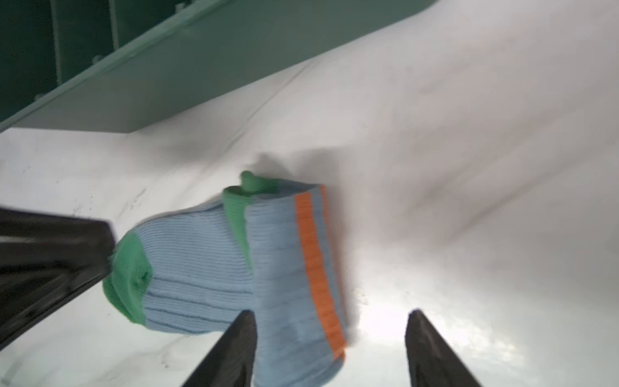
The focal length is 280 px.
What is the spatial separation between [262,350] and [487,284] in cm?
11.9

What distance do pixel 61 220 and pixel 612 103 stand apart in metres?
0.243

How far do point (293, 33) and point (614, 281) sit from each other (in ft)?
0.583

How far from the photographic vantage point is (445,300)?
14.6cm

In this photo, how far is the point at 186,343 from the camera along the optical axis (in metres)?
0.238

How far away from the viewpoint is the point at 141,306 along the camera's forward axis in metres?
0.241

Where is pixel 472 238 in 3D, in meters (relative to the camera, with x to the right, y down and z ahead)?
(0.083, 0.021, 0.137)

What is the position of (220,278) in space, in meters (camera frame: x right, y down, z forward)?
(-0.063, 0.056, 0.209)

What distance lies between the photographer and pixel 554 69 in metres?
0.115

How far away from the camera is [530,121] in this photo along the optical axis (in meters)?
0.121

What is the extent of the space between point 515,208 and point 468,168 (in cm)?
2.7

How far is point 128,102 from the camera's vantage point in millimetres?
178

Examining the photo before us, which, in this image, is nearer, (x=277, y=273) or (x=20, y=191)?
(x=277, y=273)

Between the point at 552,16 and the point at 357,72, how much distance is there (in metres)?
0.094

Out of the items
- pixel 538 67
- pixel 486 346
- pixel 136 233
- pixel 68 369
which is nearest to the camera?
pixel 538 67

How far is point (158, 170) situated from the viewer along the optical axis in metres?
0.241

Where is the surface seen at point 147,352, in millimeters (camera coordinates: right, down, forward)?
(-138, 127, 261)

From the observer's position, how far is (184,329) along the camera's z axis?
0.746 feet

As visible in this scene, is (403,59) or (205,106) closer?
(403,59)

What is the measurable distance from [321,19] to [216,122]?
0.116 meters

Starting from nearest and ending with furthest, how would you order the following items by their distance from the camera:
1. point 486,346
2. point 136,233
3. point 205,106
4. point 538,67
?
point 538,67, point 486,346, point 205,106, point 136,233

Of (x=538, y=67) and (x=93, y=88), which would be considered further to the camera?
(x=93, y=88)

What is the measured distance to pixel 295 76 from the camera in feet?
0.573
